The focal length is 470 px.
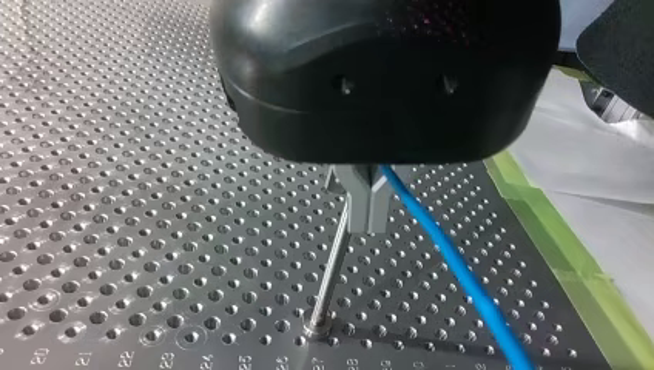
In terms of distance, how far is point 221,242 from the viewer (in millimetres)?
319

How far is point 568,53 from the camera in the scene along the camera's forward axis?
0.89 m

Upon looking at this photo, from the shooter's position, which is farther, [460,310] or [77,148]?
[77,148]

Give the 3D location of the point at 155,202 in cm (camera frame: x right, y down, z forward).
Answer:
(-12.7, 0.2, 33.7)

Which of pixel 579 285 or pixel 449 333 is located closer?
pixel 449 333

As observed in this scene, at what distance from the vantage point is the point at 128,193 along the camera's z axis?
34.2cm

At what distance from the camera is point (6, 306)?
248mm

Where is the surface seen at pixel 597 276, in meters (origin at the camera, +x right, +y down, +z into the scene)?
(0.212, 0.062, 0.377)

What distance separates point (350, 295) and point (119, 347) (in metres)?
0.14

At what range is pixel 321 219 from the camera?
360mm

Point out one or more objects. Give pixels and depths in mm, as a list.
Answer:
- white sheet (610, 168): 564 mm
- thin upright post (332, 267): 244 mm

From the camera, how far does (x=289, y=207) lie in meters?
0.36

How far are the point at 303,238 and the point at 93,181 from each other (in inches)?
6.20

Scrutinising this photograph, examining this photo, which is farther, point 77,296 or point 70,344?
point 77,296

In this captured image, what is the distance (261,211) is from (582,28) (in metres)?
0.82

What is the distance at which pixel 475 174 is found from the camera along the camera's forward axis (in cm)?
46.7

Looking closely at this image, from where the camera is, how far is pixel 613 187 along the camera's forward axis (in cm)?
51.6

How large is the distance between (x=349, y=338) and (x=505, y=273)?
0.15 metres
